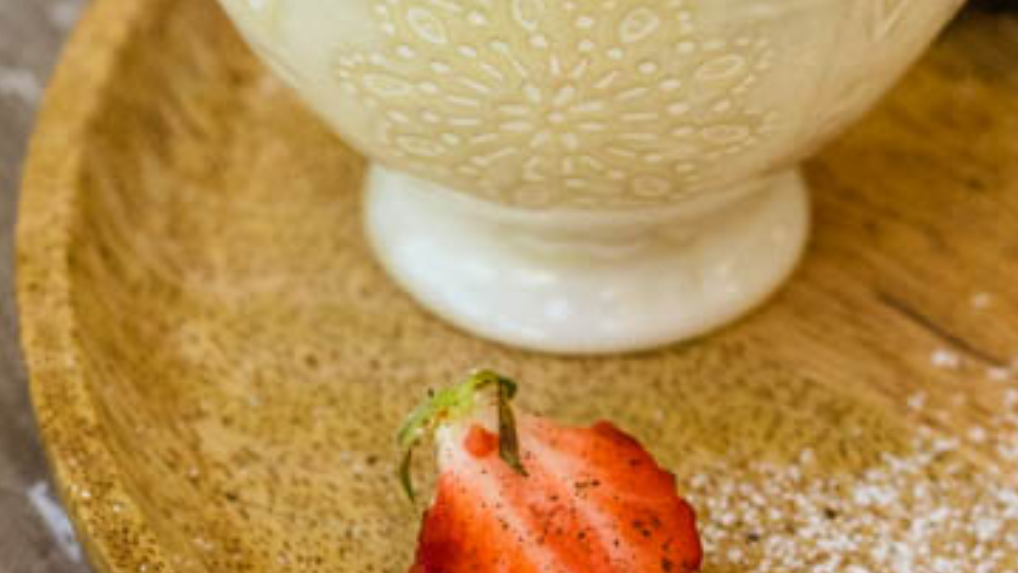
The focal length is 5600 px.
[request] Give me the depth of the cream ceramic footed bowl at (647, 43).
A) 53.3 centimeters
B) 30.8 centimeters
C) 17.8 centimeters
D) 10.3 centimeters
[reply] A)
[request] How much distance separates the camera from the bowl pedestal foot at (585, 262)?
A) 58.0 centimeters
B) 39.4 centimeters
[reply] A)
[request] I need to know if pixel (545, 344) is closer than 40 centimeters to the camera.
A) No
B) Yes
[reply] A)
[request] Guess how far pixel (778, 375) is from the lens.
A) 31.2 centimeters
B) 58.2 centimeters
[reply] B)
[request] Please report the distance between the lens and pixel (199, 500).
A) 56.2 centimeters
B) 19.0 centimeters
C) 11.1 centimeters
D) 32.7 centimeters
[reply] A)
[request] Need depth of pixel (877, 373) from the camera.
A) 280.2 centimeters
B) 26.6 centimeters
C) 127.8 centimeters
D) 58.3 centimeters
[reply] D)
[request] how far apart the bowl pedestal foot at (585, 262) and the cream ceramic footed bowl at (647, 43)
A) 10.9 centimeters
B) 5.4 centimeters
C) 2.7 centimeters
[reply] B)
